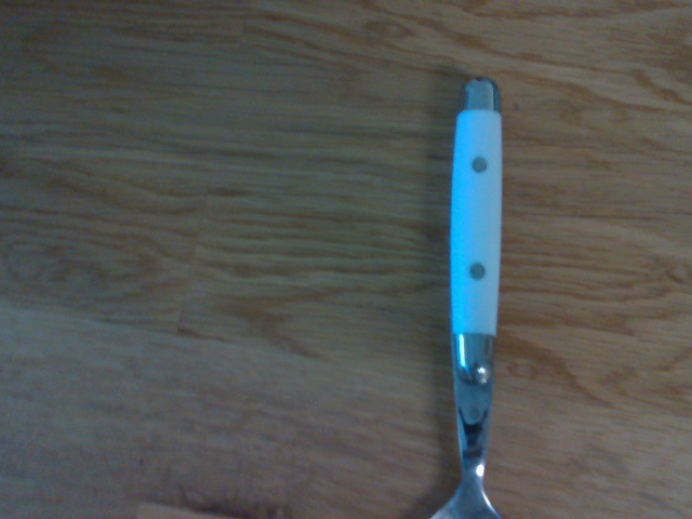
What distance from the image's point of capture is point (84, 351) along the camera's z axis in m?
0.21

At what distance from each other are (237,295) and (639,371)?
5.09 inches

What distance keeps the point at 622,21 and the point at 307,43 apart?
0.364 feet

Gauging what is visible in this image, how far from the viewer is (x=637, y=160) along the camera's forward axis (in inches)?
8.72

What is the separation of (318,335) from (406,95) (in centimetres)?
8.9

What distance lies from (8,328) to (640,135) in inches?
8.61

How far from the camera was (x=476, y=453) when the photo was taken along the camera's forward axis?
0.20 metres

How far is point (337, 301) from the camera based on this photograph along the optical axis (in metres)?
0.21

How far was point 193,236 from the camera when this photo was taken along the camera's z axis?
8.64 inches

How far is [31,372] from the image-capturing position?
211 mm

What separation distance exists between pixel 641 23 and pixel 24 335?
0.769 ft

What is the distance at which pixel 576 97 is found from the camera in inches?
8.94

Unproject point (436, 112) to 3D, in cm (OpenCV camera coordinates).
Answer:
(3.1, -4.9, 22.7)

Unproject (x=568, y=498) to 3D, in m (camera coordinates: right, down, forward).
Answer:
(0.066, 0.074, 0.198)

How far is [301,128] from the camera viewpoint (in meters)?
0.23

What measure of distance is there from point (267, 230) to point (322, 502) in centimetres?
8.7

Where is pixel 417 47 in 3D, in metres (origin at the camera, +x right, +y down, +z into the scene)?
(0.025, -0.073, 0.233)

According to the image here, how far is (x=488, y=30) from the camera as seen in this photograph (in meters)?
0.23
